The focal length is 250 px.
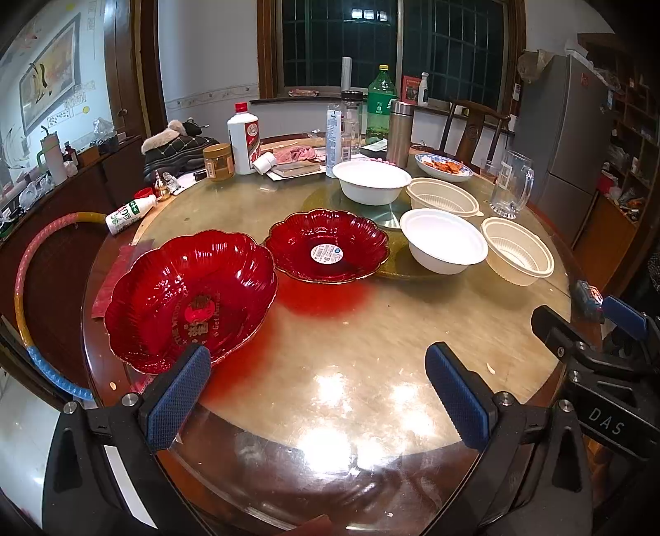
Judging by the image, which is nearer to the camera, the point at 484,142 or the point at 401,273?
the point at 401,273

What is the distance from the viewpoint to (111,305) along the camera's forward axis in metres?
0.218

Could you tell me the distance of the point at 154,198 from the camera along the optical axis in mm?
524

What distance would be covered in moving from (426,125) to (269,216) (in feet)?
5.158

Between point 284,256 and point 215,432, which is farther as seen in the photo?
point 284,256

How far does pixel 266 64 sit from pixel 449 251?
1.737 m

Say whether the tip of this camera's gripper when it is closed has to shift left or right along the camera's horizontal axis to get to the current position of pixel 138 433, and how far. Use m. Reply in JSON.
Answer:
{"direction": "left", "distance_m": 0.052}

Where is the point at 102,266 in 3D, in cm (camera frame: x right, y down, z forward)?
(-45.0, -0.7, 39.0)

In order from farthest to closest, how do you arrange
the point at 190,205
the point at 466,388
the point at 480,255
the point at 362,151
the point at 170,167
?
the point at 362,151, the point at 170,167, the point at 190,205, the point at 480,255, the point at 466,388

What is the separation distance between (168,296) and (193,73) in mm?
1959

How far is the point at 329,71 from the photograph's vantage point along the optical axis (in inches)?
55.11

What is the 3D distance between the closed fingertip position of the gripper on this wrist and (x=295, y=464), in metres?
0.159

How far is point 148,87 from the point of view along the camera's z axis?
110.8cm

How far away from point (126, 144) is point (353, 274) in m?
1.598

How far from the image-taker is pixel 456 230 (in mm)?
354

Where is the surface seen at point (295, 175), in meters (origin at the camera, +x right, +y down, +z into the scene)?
(-0.053, -0.225, 0.576)

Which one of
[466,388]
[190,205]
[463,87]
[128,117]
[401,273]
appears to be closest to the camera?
[466,388]

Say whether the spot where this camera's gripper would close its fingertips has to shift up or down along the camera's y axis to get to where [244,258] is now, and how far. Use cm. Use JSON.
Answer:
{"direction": "up", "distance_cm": 4.9}

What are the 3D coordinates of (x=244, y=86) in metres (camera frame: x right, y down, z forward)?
(-0.514, -1.296, 1.400)

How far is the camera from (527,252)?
1.123ft

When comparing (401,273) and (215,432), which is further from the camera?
(401,273)

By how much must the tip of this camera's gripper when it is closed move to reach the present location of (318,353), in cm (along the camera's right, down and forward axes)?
(0.1, 6.0, 14.9)

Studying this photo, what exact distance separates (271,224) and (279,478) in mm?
409

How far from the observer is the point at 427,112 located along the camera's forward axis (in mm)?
1393

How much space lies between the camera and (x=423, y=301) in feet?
1.100

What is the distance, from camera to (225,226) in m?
0.463

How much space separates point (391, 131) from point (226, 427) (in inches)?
28.67
